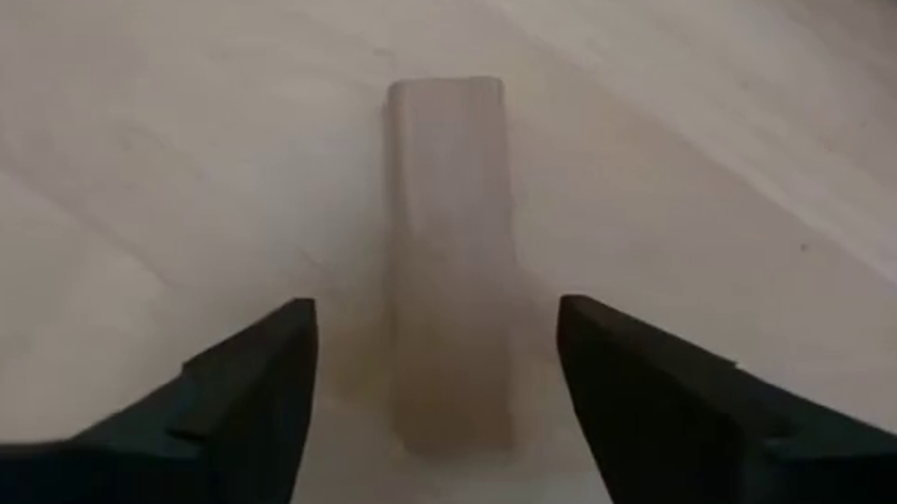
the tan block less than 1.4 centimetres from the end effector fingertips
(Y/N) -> N
